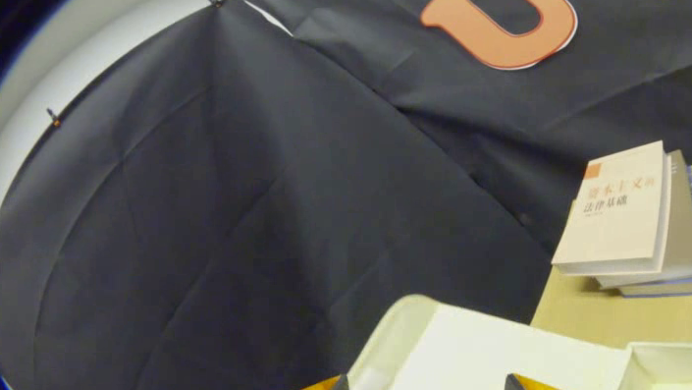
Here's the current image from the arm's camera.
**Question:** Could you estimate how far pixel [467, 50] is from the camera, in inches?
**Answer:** I'd say 27 in.

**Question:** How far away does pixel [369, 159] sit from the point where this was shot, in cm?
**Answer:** Approximately 87 cm.

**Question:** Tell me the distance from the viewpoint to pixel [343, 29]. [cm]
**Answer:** Somewhere near 89 cm.

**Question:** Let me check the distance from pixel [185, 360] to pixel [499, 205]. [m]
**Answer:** Around 1.03 m.

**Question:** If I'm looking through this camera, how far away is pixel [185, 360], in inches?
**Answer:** It's 25 in away.

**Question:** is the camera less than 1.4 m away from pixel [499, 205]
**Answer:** Yes

